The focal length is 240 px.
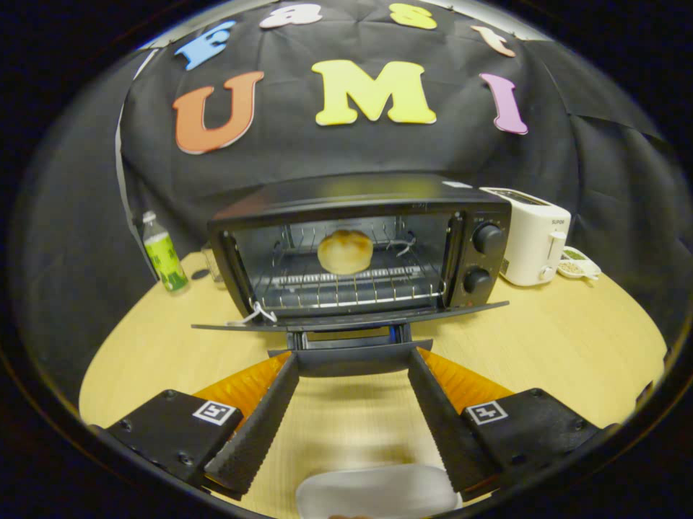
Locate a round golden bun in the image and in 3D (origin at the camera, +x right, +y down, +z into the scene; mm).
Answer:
(345, 251), at (-1, -9, 231)

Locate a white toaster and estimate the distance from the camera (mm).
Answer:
(533, 234), 291 mm

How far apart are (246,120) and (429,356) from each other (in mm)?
725

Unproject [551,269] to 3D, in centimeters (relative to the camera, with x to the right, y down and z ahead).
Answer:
(37.2, 1.7, 31.1)

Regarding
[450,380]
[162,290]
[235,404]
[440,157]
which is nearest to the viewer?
[235,404]

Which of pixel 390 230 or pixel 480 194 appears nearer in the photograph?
pixel 480 194

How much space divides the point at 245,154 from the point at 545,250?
0.73 metres

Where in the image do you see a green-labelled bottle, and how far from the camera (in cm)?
(162, 252), 36.5 cm

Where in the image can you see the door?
(350, 317)

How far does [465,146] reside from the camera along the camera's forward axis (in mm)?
560

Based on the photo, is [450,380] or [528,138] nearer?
[450,380]

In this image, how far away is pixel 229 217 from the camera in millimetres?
215

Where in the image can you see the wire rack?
(350,285)

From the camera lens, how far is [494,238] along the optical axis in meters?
0.21

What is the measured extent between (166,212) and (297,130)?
1.654 feet

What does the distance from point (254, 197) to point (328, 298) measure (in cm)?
18.7

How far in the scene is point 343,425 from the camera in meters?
0.18

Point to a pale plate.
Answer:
[379,490]

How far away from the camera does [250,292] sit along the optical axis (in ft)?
0.88

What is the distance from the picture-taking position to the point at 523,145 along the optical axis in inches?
21.59

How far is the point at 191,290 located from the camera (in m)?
0.44

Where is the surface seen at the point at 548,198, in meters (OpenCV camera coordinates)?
(0.774, -0.286, 0.633)

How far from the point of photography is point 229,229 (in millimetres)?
219
